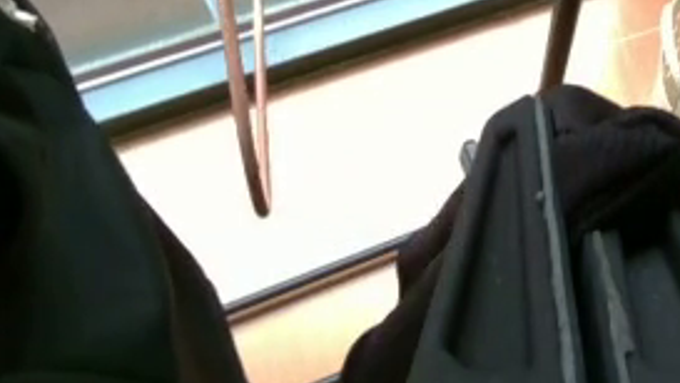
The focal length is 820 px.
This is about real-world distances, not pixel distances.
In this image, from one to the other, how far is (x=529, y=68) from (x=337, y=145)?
368 millimetres

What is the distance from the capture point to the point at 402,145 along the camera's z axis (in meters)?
1.407

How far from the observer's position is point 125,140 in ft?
4.895

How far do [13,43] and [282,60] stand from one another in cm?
94.2

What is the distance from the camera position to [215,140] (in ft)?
4.820

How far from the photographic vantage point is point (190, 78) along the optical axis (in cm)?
146.8

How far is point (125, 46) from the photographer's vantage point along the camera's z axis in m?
1.492

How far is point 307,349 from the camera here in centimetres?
130.4

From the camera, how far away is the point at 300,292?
4.393 ft

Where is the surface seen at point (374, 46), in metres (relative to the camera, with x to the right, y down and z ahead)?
(0.067, -0.264, 1.474)

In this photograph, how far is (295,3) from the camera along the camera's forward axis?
148.4 centimetres

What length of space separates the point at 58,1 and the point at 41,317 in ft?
3.411

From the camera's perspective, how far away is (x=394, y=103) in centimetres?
144.2

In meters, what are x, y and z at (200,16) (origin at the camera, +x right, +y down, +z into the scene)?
(-0.233, -0.307, 1.469)

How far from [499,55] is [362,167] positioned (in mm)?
323

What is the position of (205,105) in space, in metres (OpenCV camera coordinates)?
(-0.228, -0.154, 1.499)
